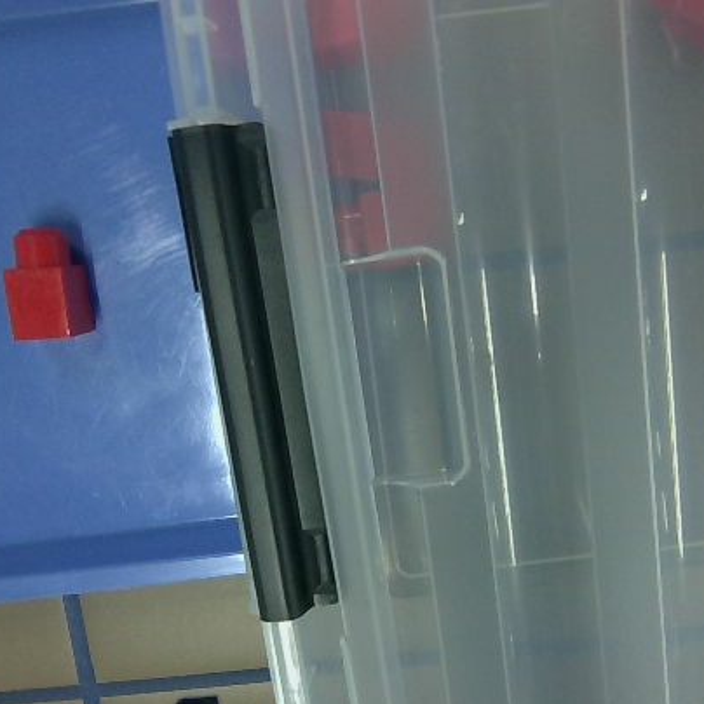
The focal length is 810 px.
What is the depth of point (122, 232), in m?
0.435
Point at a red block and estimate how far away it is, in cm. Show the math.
Position in the image: (44, 286)
Opposite edges: (36, 229), (55, 337)
Apparent size = sqrt((55 - 36)^2 + (337 - 229)^2) = 110 px
Actual size ≈ 5.6 cm
Depth = focal length * actual size / apparent size = 810 * 5.6 / 110 = 41.2 cm
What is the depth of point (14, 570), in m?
0.458
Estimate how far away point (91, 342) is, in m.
0.448
